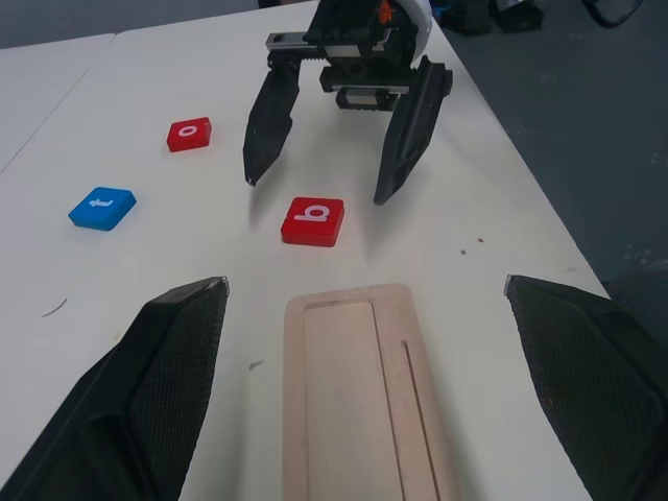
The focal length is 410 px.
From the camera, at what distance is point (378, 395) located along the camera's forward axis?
17.5 centimetres

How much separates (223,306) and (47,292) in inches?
8.05

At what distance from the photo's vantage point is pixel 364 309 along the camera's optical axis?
0.208 m

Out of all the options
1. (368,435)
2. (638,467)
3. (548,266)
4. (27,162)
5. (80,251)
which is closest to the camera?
(638,467)

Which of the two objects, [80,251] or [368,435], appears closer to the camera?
[368,435]

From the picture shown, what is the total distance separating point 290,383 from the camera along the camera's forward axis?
0.186m

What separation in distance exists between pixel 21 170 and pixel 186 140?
0.508ft

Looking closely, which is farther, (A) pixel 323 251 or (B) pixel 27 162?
(B) pixel 27 162

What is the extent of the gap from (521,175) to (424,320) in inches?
5.23

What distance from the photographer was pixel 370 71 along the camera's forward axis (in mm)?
229

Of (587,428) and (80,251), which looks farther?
(80,251)

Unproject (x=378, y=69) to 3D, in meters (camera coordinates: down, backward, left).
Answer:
(-0.102, -0.227, -0.024)

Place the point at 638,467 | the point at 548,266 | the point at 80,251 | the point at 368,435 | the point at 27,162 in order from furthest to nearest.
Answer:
the point at 27,162 → the point at 80,251 → the point at 548,266 → the point at 368,435 → the point at 638,467

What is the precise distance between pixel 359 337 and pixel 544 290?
0.118 m

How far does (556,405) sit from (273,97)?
21.9 cm

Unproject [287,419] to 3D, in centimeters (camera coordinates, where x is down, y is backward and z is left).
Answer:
(7.1, -17.4, 2.0)

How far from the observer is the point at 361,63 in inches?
8.83

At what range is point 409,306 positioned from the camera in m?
0.207

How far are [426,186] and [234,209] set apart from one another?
129 mm

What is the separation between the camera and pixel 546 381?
0.086 meters

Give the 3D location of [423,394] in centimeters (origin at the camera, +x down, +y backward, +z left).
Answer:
(6.0, -17.4, -3.8)

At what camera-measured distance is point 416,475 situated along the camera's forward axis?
0.152 metres

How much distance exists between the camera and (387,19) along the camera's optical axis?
201 millimetres
